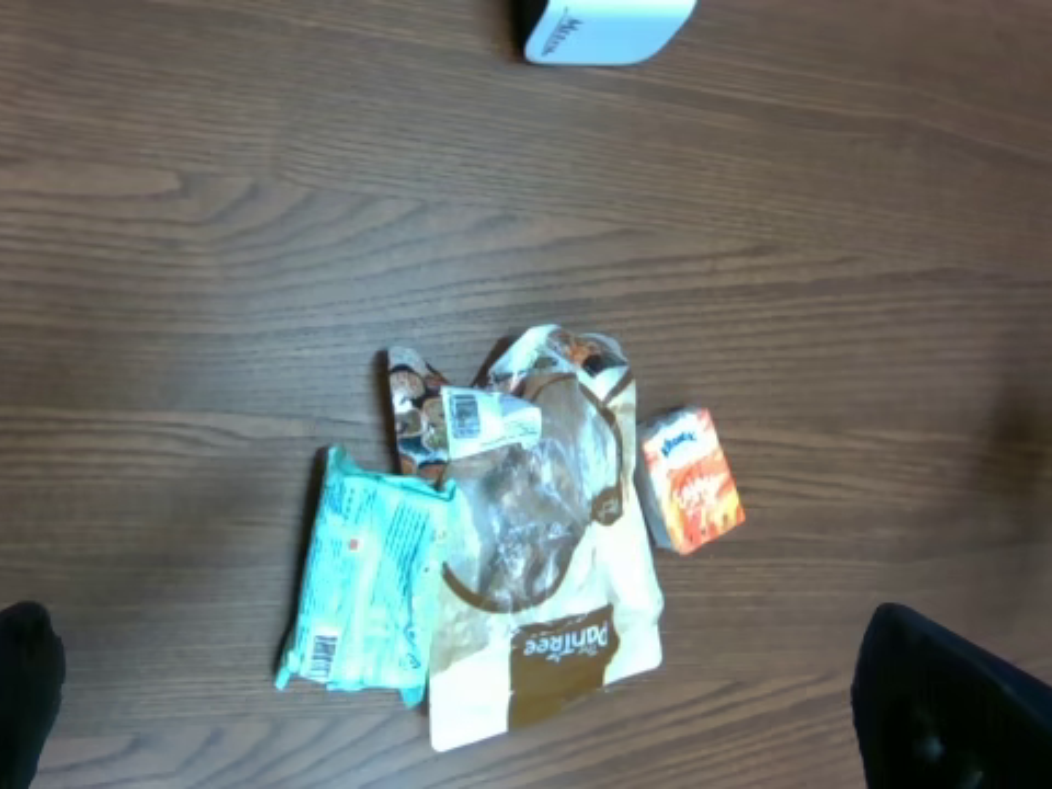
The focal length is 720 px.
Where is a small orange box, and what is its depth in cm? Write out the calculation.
Pixel: (687, 485)
Edges: (660, 419), (705, 541)
Size in the image = √((705 − 660)² + (541 − 419)²) = 130 px
Real size ≈ 7.7 cm
Distance = focal length × real size / size in the image = 720 × 7.7 / 130 = 42.6 cm
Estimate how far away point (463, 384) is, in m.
0.403
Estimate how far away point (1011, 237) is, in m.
0.523
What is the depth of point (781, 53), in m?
0.467
